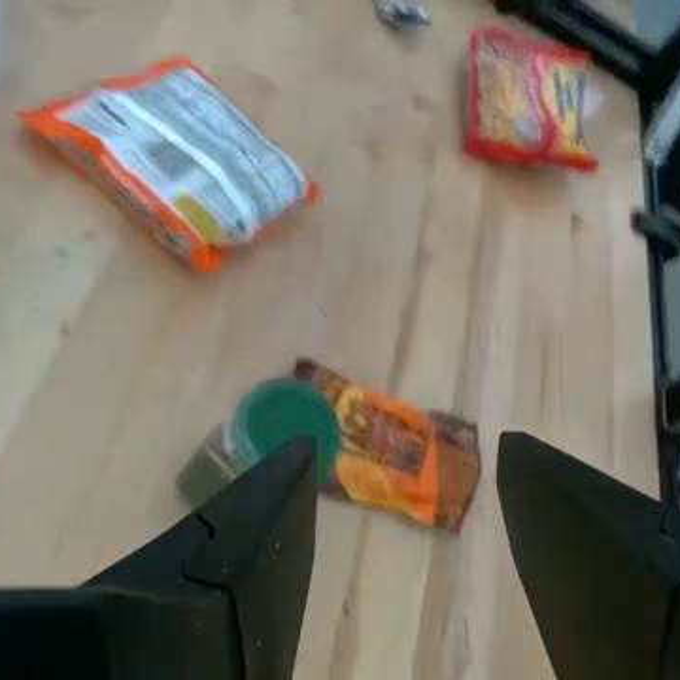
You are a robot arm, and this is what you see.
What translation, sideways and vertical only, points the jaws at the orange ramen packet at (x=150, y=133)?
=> left: 12.7 cm; up: 5.1 cm
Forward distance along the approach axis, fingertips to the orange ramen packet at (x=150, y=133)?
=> 28.5 cm
